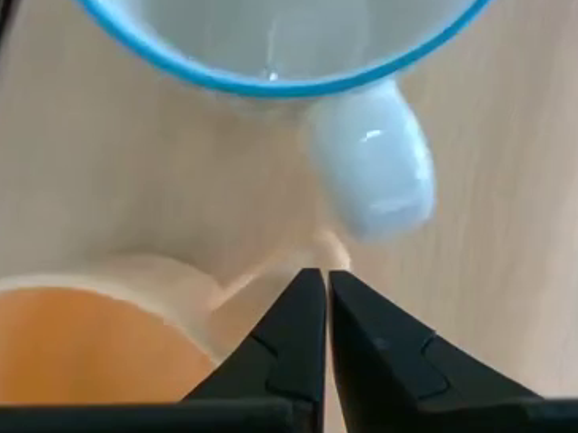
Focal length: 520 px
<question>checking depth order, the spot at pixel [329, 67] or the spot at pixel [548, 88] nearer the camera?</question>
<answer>the spot at pixel [329, 67]</answer>
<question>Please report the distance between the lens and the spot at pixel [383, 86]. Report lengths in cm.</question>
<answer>approx. 9.4 centimetres</answer>
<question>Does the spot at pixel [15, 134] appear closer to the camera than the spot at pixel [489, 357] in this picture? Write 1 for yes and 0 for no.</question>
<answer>1</answer>
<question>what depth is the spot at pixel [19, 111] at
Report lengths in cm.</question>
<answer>approx. 18.9 centimetres</answer>
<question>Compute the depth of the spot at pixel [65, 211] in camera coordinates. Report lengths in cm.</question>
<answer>approx. 19.1 centimetres</answer>
